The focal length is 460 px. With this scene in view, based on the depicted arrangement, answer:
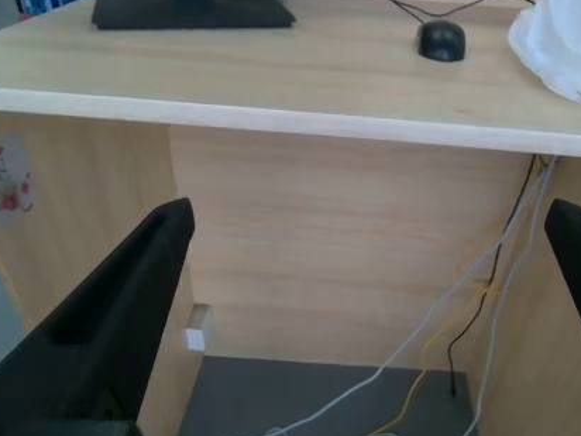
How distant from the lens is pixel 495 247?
100.2 centimetres

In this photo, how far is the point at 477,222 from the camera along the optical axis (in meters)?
0.982

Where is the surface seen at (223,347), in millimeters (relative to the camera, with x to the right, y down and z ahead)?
(-194, 377, 1349)

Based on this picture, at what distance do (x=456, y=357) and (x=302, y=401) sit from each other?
0.441 m

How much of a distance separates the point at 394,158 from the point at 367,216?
0.151 meters

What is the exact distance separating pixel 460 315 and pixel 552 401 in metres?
0.352

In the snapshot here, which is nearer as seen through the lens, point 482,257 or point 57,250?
point 57,250

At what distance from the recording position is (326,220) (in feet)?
3.389

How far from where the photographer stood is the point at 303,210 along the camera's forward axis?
102.4cm

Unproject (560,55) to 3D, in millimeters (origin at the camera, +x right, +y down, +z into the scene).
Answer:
(260, -157, 426)

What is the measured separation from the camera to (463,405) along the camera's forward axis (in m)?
1.200

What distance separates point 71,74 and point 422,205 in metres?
0.737

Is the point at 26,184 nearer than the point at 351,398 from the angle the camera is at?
Yes

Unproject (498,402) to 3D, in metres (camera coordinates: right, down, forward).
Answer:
(0.494, 0.443, 1.045)

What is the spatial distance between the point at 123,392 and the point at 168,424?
44.57 inches

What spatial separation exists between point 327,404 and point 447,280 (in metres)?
0.468

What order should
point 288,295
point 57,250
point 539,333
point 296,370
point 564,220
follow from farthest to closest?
point 296,370, point 288,295, point 539,333, point 57,250, point 564,220

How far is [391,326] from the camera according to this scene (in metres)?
1.204

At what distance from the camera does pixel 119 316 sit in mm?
89

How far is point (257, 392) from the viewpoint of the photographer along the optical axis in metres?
1.256

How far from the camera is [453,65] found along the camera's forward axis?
497 millimetres

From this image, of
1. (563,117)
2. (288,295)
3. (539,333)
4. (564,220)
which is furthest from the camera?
(288,295)

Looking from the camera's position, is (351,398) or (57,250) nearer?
(57,250)
